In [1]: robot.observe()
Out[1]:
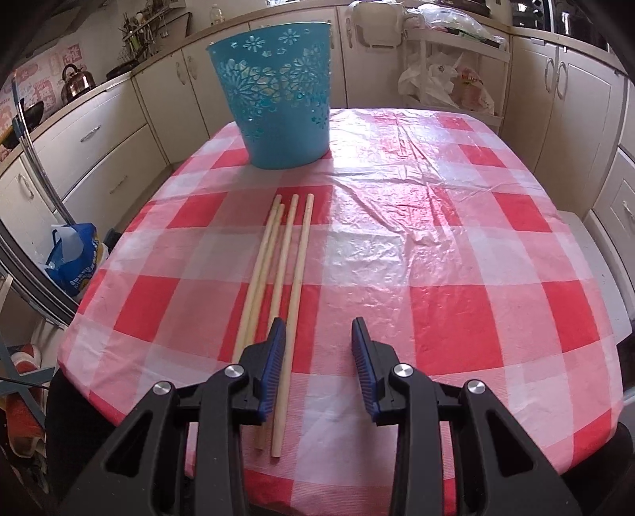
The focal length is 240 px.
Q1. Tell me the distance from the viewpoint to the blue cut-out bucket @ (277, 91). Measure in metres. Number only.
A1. 0.181

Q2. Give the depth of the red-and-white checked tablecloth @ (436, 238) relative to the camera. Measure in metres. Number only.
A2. 0.167

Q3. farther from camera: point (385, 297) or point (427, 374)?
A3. point (385, 297)

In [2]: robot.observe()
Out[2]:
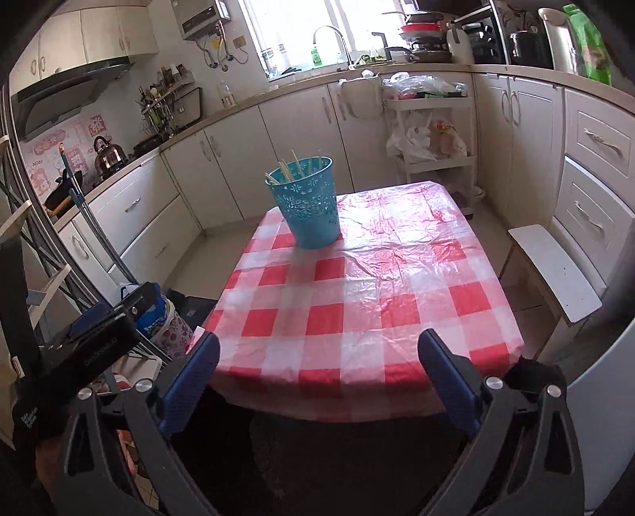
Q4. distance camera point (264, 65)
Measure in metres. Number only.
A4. 1.274

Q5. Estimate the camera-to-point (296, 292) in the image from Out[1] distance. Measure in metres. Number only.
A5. 0.153

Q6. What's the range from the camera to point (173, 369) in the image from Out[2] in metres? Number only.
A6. 0.080

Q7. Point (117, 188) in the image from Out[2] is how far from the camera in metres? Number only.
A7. 0.924

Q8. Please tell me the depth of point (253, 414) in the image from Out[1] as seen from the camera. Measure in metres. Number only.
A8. 0.066

